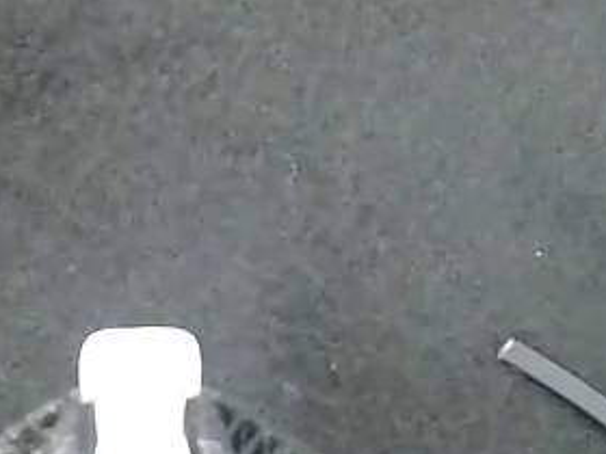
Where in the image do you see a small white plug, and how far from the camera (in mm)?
[141,375], 130 mm

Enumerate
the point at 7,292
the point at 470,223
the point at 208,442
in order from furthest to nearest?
the point at 470,223 > the point at 7,292 > the point at 208,442

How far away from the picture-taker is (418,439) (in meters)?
0.19

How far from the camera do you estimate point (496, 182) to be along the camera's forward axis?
192 millimetres

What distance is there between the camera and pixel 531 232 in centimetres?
19.3

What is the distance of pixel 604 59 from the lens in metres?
0.20

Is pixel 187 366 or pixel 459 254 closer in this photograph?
pixel 187 366

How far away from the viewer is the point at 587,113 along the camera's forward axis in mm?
197

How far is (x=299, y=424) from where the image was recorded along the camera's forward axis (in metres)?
0.18

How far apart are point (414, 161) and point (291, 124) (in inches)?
0.96

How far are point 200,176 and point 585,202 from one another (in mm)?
75

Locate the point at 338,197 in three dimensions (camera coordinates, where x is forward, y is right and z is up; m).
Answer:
(0.185, 0.007, 0.005)

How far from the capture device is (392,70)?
7.40 inches

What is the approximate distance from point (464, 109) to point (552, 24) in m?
0.02

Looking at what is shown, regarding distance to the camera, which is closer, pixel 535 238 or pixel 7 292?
pixel 7 292

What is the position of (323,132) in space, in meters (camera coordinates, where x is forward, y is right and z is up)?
(0.185, 0.004, 0.017)

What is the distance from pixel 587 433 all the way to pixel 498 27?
0.08m

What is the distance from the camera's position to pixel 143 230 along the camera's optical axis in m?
0.18
